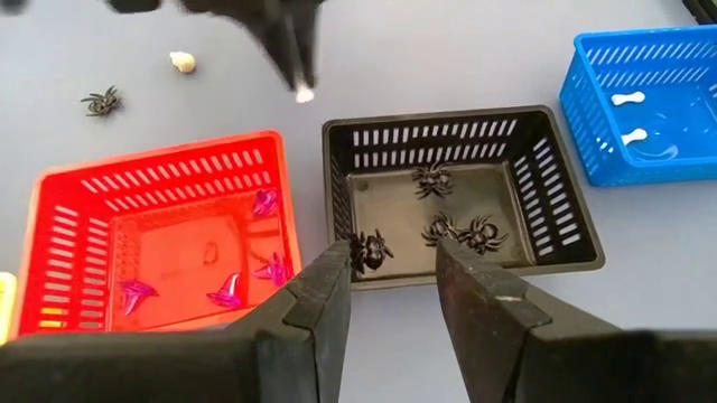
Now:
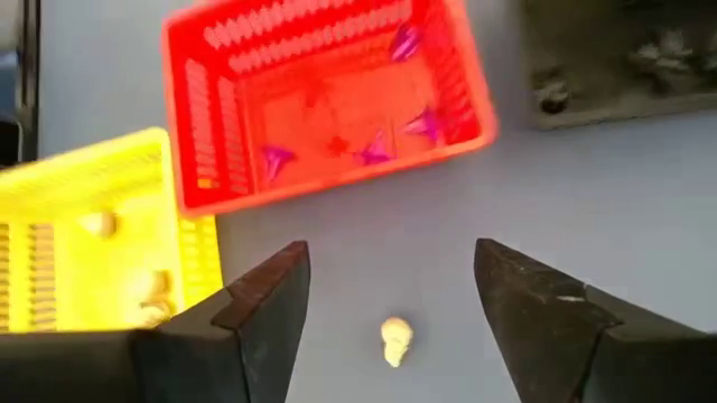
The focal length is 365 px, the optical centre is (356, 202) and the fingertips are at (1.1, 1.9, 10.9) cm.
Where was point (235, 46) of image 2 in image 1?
[115, 191]
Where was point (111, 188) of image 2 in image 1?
out of view
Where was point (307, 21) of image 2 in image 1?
[183, 179]
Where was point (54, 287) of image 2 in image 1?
out of view
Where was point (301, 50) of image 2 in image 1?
[178, 198]
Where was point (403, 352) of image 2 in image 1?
out of view
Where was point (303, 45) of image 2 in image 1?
[179, 194]
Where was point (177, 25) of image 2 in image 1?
[55, 174]
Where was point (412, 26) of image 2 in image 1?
[271, 190]
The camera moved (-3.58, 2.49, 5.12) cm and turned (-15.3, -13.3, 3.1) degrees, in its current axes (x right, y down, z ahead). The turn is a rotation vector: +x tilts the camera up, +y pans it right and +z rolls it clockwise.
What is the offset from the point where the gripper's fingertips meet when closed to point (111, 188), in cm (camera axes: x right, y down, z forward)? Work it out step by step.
In image 1: out of view, so can't triangulate
Estimated depth ≈ 23.3 cm
Right of the camera ≈ -15.8 cm
Down from the camera ≈ -0.9 cm
Offset = (right, down, depth) - fingertips = (-15.8, -0.9, 23.3) - (1.1, 1.9, 10.9) = (-16.9, -2.8, 12.4) cm
Between the fingers? no
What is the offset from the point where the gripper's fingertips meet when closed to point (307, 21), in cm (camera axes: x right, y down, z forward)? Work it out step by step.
In image 1: (183, 179)
Lens distortion: small
Without the rotation = (183, 179) rotated by (15.3, 13.3, -3.1) degrees = (269, 90)
Parallax in y = 90 - 21 = 69 px
Pixels from centre = 90 - 202 = -112 px
Depth = (focal length * move down - pixels from centre * move ahead) / parallax = (365 * 2.49 - (-112) * 5.12) / 69 = (908.85 - (-573.44)) / 69 = 1482.29 / 69 = 21.5 cm
Right of the camera = (x - centre x) * depth / focal length = (307 - 356) * 21.5 / 365 = -2.9 cm
Down from the camera = (y - centre y) * depth / focal length = (21 - 202) * 21.5 / 365 = -10.7 cm
Offset = (right, down, depth) - fingertips = (-2.9, -10.7, 21.5) - (1.1, 1.9, 10.9) = (-4.0, -12.6, 10.6) cm
Between the fingers? no
